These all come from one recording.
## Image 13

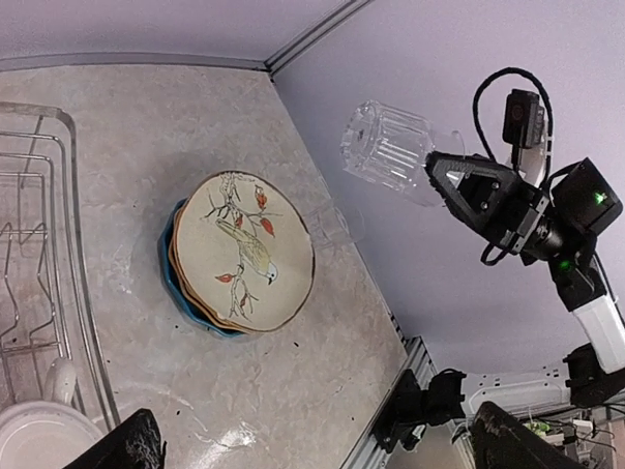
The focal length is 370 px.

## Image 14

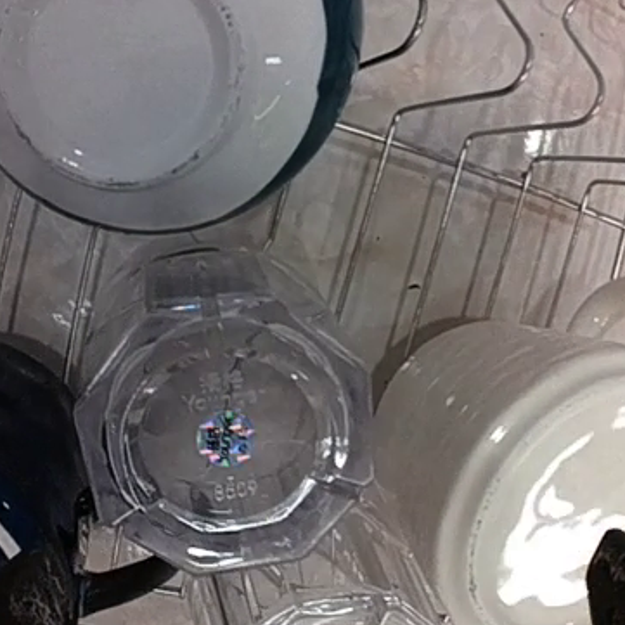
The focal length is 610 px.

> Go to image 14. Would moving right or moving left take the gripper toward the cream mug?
right
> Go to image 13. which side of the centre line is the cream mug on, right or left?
left
